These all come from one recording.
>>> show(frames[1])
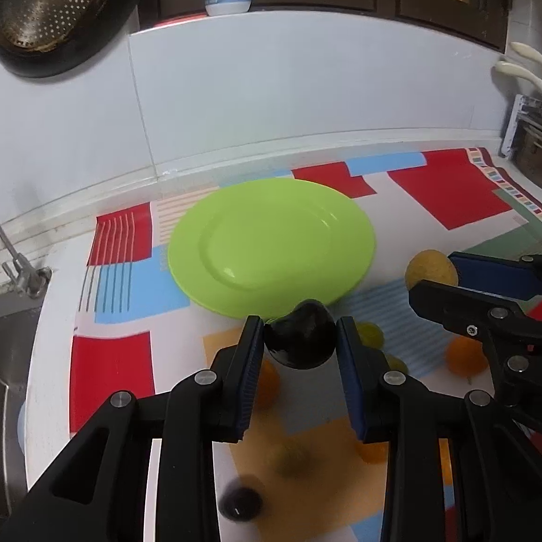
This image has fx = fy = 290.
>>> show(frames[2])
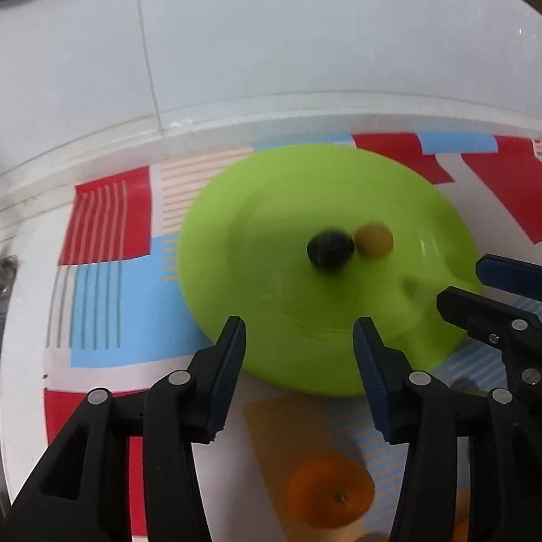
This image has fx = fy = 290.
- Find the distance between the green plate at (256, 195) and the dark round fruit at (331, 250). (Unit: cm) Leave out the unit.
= 8.1
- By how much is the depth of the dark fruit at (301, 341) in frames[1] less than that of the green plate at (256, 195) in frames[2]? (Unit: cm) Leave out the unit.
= 11.8
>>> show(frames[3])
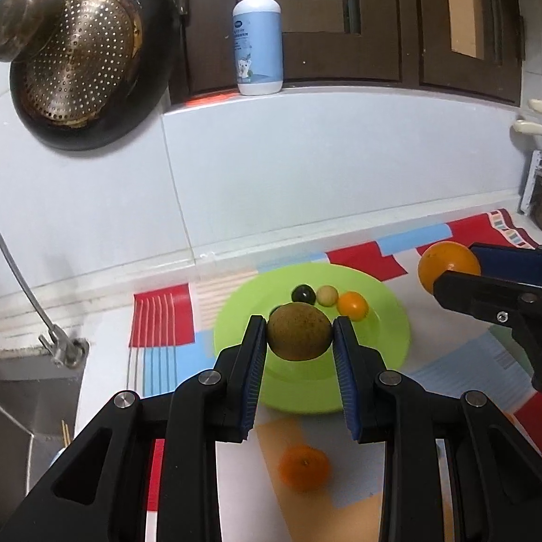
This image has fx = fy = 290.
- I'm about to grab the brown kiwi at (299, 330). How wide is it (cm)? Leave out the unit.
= 2.6
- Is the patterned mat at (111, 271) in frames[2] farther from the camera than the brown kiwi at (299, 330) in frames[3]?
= yep
